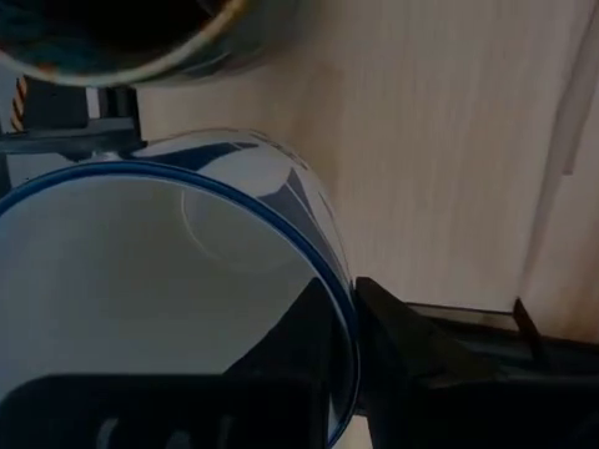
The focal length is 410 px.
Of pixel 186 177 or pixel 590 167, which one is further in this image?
pixel 590 167

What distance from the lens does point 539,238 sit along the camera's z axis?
23.0 centimetres

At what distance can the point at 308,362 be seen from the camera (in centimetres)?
6.2

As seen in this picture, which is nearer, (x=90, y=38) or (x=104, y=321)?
(x=90, y=38)

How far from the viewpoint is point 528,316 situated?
244mm

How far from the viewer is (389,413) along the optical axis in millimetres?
72

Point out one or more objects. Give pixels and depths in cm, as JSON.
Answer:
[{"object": "cup", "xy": [134, 299], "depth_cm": 13.5}]

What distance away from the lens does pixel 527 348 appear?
0.236 m

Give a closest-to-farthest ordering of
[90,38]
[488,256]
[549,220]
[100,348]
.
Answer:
[90,38] → [100,348] → [488,256] → [549,220]

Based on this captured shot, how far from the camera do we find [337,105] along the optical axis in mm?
188

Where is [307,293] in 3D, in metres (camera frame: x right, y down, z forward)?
(0.002, 0.016, 0.093)

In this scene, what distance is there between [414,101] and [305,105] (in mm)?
50

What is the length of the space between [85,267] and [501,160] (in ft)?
0.563

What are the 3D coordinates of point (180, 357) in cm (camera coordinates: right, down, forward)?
(-3.8, 4.3, 13.1)

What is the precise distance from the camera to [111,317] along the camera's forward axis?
0.425ft

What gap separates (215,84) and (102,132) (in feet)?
0.227

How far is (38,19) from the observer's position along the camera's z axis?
0.100 metres

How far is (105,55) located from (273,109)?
0.104m
